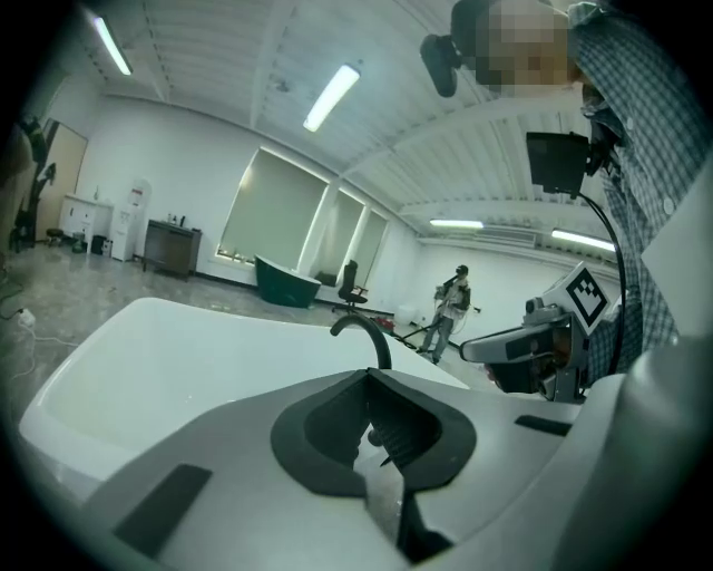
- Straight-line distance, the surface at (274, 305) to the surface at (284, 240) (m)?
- 1.378m.
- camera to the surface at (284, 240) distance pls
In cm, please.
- 324.9cm.
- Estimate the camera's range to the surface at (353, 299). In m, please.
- 3.609m.
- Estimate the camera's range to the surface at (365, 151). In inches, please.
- 98.0in.
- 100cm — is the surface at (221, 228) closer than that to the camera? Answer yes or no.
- No.
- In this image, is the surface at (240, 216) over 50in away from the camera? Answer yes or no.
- Yes.
